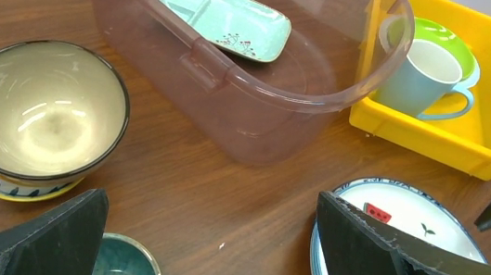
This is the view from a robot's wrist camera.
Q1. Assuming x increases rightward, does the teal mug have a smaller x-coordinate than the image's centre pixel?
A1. No.

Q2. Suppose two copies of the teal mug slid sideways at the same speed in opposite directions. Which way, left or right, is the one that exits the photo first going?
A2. Right.

